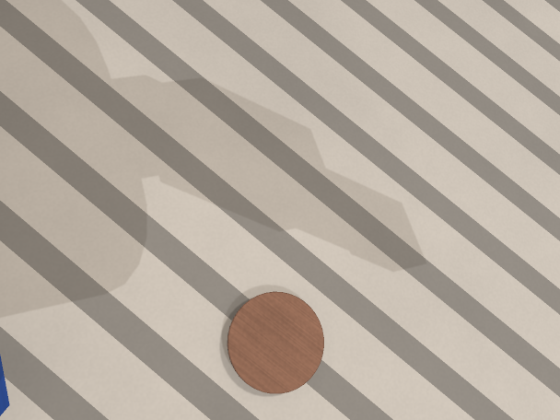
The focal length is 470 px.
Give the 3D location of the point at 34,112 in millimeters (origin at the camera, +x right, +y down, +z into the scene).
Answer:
(-61, -24, 116)

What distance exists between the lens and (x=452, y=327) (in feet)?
0.398

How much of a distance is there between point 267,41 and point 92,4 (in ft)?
0.162

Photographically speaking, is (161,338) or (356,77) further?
(356,77)

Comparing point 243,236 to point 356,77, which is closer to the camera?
point 243,236

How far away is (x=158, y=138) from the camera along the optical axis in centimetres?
12.0

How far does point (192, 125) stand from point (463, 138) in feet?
0.264

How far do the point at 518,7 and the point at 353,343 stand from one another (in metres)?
0.130

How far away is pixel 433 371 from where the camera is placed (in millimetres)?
117

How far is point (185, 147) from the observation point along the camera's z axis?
0.121 metres

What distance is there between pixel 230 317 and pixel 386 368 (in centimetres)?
4.0

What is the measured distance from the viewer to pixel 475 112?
14.3 cm

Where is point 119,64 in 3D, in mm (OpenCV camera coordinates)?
(-43, -39, 124)

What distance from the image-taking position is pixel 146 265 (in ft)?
0.363

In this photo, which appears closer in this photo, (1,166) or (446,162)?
(1,166)

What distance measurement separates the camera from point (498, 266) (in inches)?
5.09

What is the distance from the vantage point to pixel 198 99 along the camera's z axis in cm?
12.6
